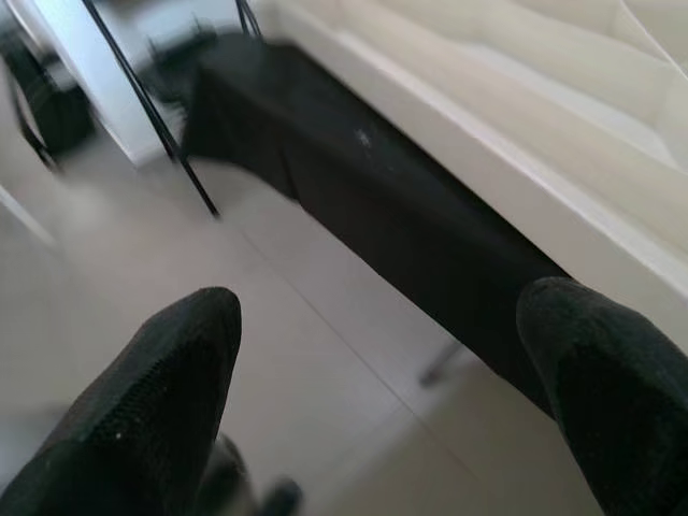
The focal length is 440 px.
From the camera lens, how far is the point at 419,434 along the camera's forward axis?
824 mm

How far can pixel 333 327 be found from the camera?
96.1cm

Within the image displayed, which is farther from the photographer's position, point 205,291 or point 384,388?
point 384,388

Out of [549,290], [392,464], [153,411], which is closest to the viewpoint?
[153,411]

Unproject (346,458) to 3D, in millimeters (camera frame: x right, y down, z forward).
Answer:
(1, 381, 824)

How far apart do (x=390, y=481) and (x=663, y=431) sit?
2.735 ft

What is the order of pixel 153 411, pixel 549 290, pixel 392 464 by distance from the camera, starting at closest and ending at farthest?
pixel 153 411 → pixel 549 290 → pixel 392 464

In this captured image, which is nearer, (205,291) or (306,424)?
(205,291)

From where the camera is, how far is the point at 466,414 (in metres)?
0.828

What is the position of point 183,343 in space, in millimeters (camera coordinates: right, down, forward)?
(-27, 15, 73)

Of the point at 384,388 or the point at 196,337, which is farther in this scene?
the point at 384,388

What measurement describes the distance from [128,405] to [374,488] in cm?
84.2

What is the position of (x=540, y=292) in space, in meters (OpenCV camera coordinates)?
(0.041, 0.008, 0.093)

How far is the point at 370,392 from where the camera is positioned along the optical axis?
87.3cm

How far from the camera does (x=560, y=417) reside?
0.272ft

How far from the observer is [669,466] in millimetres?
61

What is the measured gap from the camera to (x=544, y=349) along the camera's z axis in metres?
0.087

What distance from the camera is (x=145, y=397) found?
0.207 feet

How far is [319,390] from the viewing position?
0.889 m

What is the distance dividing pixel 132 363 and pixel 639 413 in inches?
3.00

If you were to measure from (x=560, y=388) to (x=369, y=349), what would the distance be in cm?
85.7
